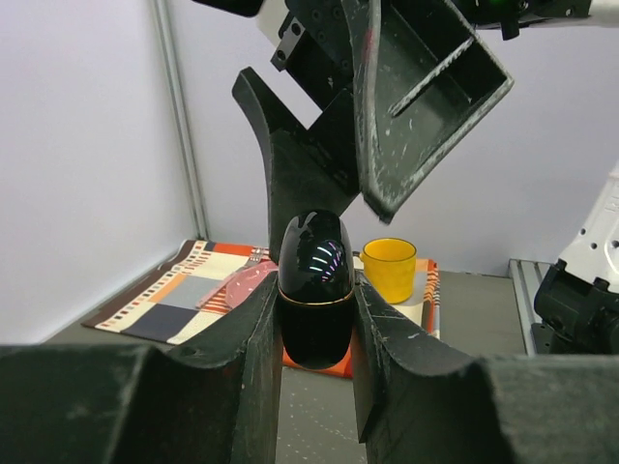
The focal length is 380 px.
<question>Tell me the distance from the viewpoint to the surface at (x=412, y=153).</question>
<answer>Around 13.3 centimeters.</answer>
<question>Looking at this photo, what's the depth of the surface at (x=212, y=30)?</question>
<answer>Around 78.1 centimeters.</answer>
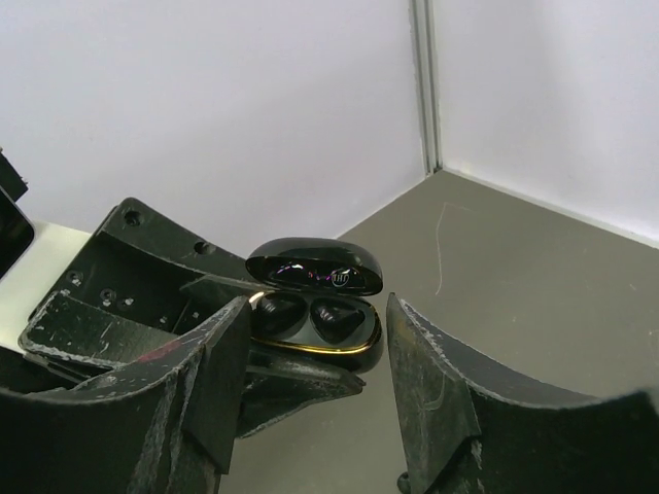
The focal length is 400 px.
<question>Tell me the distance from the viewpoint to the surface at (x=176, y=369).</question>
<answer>Around 8.1 centimeters.</answer>
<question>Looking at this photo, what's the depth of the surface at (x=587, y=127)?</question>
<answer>Around 61.1 centimeters.</answer>
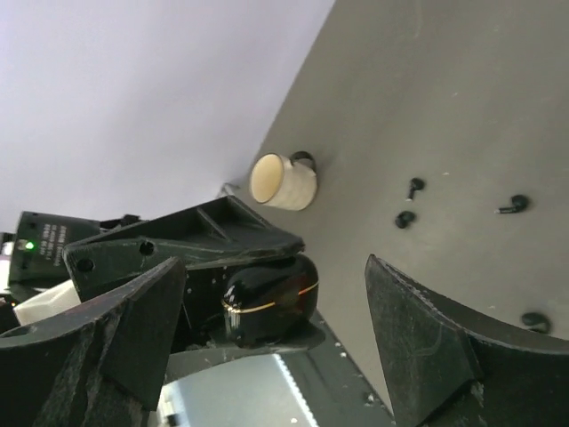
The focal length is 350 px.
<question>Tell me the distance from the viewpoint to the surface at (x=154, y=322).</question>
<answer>Around 11.0 centimeters.</answer>
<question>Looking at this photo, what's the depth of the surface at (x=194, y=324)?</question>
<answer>Around 22.3 centimeters.</answer>
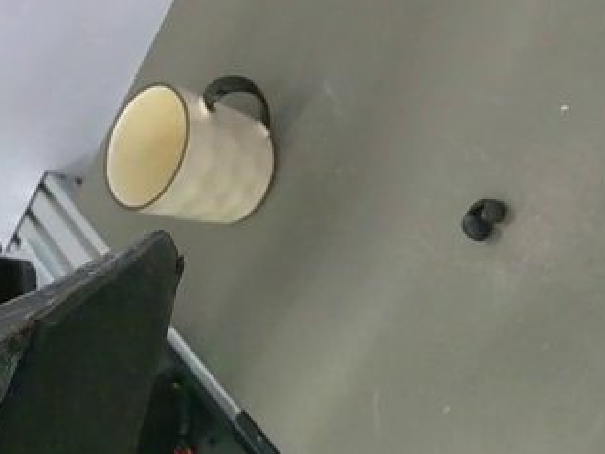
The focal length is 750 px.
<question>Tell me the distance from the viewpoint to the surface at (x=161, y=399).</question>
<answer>Around 55.7 centimeters.</answer>
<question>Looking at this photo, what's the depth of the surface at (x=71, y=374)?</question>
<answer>Around 11.1 centimeters.</answer>
